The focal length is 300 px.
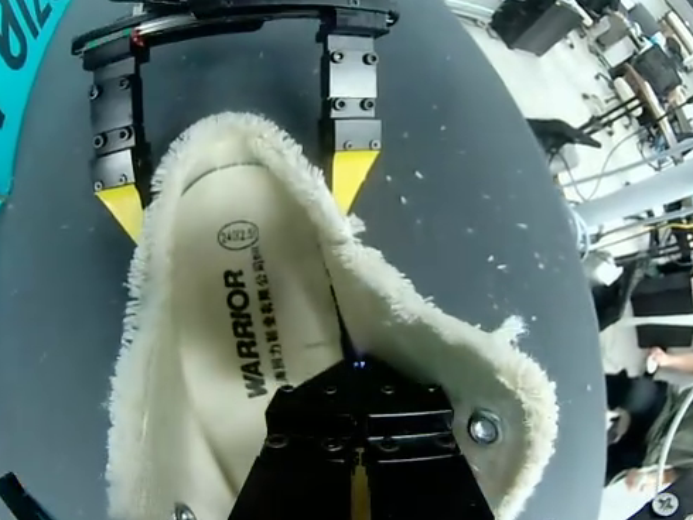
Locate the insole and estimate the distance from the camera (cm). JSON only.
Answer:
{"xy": [229, 332], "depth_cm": 10.9}

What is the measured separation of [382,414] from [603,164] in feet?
8.438

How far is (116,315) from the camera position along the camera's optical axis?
11.4 cm

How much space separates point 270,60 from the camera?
0.158m

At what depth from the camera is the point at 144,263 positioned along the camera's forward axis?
85 mm

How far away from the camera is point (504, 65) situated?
4.567 feet

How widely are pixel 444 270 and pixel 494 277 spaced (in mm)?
39

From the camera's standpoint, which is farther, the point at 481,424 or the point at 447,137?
the point at 447,137

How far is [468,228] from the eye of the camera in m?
0.172

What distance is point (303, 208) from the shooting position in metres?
0.109

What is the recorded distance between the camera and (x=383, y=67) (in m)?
0.180

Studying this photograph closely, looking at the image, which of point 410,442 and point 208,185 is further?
point 208,185

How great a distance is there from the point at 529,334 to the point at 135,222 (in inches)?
9.14

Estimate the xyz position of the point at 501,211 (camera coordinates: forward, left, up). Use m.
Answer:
(0.183, -0.106, 0.033)

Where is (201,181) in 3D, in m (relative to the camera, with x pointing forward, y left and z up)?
(0.110, 0.060, 0.032)

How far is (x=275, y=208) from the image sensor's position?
0.116 meters

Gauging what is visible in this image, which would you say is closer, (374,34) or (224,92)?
(374,34)

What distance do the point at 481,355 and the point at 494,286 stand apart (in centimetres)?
12.3
